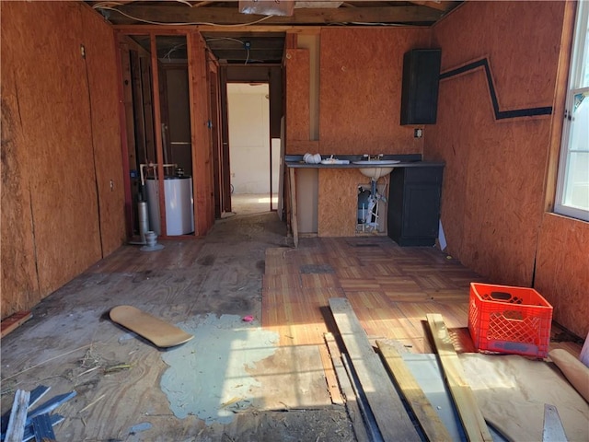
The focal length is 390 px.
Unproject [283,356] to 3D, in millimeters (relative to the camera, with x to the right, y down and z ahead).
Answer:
(-62, 793, 2299)

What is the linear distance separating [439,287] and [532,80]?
1794 millimetres

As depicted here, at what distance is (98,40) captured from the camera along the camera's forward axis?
4.20 meters

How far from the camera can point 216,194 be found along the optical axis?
264 inches

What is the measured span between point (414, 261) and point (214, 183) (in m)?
3.76

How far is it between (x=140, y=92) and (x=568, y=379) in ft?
18.8

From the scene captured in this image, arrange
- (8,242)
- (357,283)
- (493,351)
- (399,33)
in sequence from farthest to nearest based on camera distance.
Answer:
(399,33)
(357,283)
(8,242)
(493,351)

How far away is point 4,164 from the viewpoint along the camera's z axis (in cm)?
273

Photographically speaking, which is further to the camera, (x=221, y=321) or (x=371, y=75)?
(x=371, y=75)

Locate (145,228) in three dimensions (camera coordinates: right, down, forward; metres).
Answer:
(-1.82, 0.10, 4.81)

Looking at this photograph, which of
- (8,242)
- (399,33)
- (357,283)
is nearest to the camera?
(8,242)

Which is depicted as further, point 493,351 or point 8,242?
point 8,242

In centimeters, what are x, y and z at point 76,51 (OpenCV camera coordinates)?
(-205, -160, 371)

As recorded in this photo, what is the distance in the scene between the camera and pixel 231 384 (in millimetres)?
2031

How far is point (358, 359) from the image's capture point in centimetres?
220

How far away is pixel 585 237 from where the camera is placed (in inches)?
97.1

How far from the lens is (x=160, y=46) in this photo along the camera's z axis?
589 cm

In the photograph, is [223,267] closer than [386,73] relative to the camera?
Yes

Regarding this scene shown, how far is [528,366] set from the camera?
7.18 feet

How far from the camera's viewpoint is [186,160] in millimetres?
6762

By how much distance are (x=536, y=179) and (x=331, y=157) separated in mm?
2358

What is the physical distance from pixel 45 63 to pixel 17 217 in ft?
4.32

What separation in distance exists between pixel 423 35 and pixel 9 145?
178 inches
